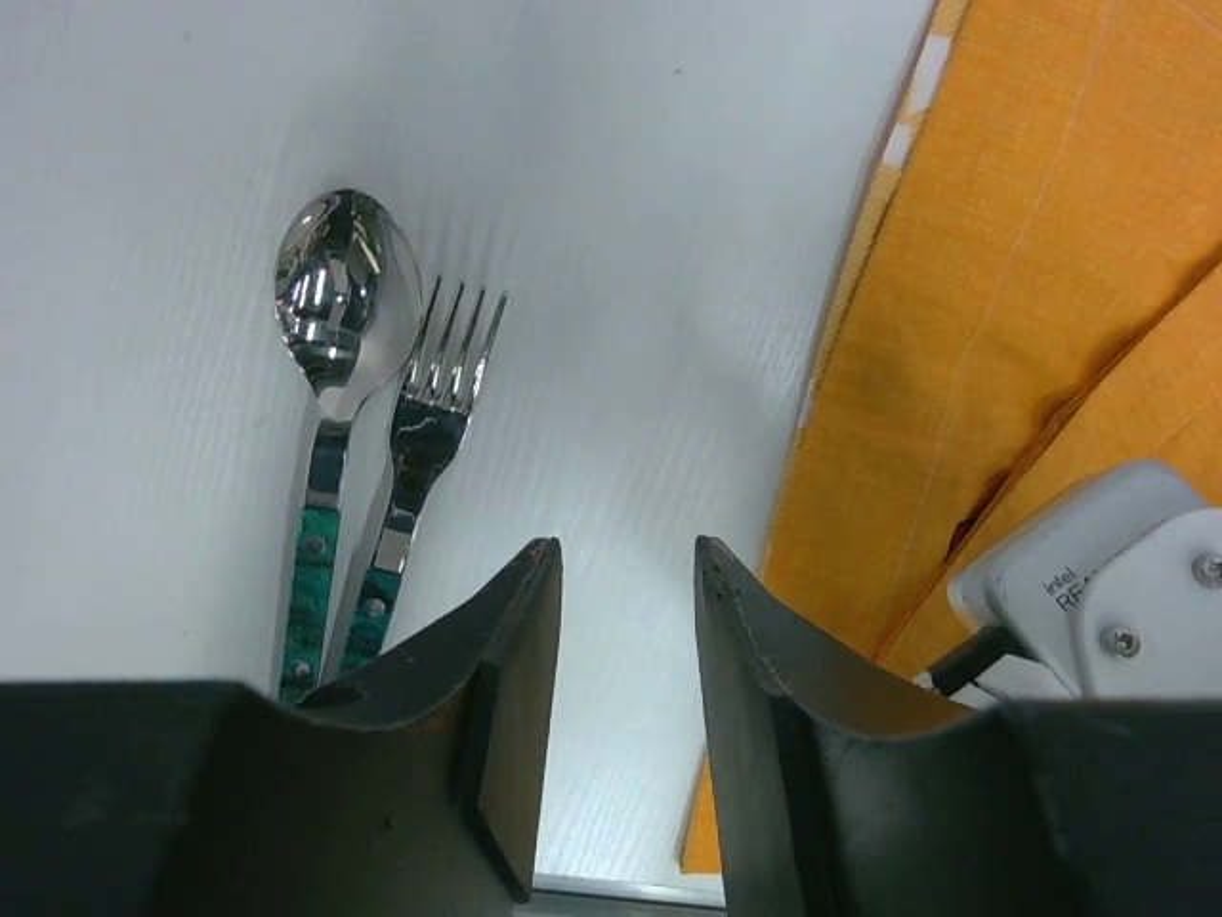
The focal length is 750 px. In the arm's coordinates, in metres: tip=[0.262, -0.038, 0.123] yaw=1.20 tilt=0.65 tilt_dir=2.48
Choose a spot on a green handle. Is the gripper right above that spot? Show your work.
Green handle: pixel (319, 524)
Where the gripper would land: (560, 439)
Error right in the picture ~ -0.079 m
Error up in the picture ~ -0.023 m
Picture right, in the arm's axes = (cos(yaw), sin(yaw)) = (cos(1.20), sin(1.20)) = (0.362, 0.932)
Picture up, in the arm's axes = (-sin(yaw), cos(yaw)) = (-0.932, 0.362)
Move = error right * picture right + error up * picture up = -0.079 * (0.362, 0.932) + (-0.023) * (-0.932, 0.362) = (-0.007, -0.082) m
Target = tip + move = (0.262, -0.038) + (-0.007, -0.082) = (0.255, -0.120) m
Length of the move = sqrt((-0.007)**2 + (-0.082)**2) = 0.082 m
Lined up (within 0.02 m)? 0.082 >= 0.02, so no
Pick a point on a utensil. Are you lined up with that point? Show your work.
Utensil: pixel (346, 262)
Where the gripper would land: (560, 439)
Error right in the picture ~ -0.059 m
Error up in the picture ~ 0.058 m
Picture right, in the arm's axes = (cos(yaw), sin(yaw)) = (cos(1.20), sin(1.20)) = (0.362, 0.932)
Picture up, in the arm's axes = (-sin(yaw), cos(yaw)) = (-0.932, 0.362)
Move = error right * picture right + error up * picture up = -0.059 * (0.362, 0.932) + 0.058 * (-0.932, 0.362) = (-0.075, -0.034) m
Target = tip + move = (0.262, -0.038) + (-0.075, -0.034) = (0.187, -0.072) m
Length of the move = sqrt((-0.075)**2 + (-0.034)**2) = 0.082 m
Lined up (within 0.02 m)? 0.082 >= 0.02, so no
